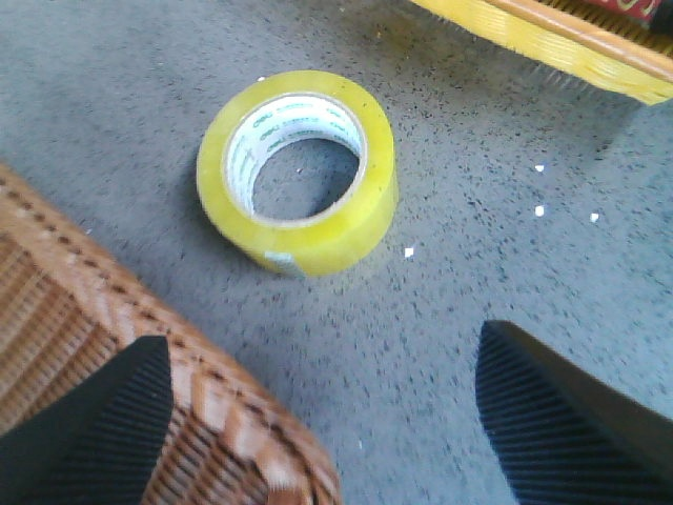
Query: Does the spot at pixel (566,297) or the spot at pixel (156,234) sit farther from the camera?
Result: the spot at pixel (156,234)
Query: How far is the spot at pixel (566,297) away from the spot at pixel (244,159)?
Result: 7.7 in
Query: Where along the depth axis is the spot at pixel (9,31), counting from the camera?
Result: 17.0 in
Query: dist the spot at pixel (161,246) to the spot at pixel (156,234)?
Result: 0.4 in
Query: What is the depth value of the spot at pixel (433,220)?
Result: 11.8 in
